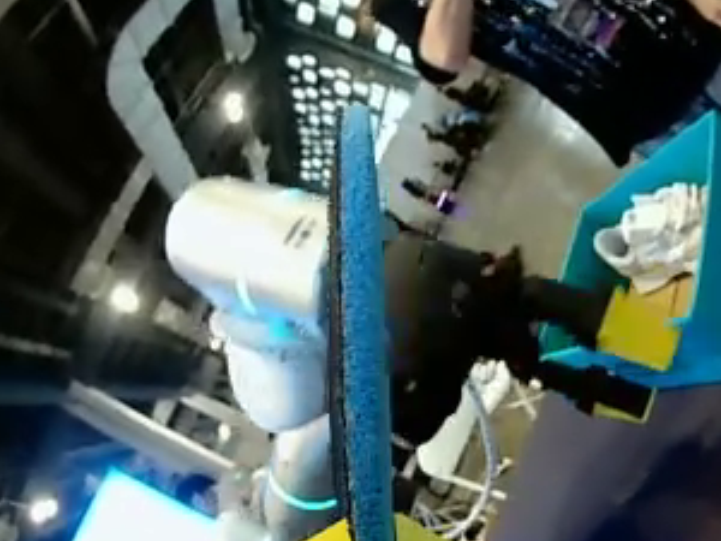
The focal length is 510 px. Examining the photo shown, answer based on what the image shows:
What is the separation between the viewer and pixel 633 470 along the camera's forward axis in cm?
57.6

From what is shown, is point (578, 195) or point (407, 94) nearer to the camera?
point (578, 195)

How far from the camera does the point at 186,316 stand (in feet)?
24.374

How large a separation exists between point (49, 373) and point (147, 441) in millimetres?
1586

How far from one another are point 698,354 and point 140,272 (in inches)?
278.68

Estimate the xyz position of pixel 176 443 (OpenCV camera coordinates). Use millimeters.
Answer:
(-2430, 2201, 6027)

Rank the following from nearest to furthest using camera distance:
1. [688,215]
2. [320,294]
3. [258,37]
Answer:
[320,294]
[688,215]
[258,37]

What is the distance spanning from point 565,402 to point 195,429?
22.029ft

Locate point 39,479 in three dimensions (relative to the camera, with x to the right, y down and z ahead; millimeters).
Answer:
(-4415, 2674, 5433)

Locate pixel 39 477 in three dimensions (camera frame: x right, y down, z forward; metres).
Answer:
(-4.405, 2.636, 5.431)

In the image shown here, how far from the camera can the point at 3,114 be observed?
372.7cm

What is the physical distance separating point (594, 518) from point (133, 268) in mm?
6825

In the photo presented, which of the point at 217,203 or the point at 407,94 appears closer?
the point at 217,203

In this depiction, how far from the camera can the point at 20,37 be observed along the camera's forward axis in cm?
352.3

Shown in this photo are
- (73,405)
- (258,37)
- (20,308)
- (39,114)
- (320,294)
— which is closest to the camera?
(320,294)

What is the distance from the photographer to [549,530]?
696 mm

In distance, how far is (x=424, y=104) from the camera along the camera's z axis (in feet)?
23.708

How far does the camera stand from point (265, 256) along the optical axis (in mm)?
345

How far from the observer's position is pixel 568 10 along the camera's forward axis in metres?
0.795

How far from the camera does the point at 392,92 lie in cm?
717.3

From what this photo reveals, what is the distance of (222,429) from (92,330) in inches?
90.35

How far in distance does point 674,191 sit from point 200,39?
657.6 centimetres

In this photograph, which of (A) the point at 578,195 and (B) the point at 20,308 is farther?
(B) the point at 20,308
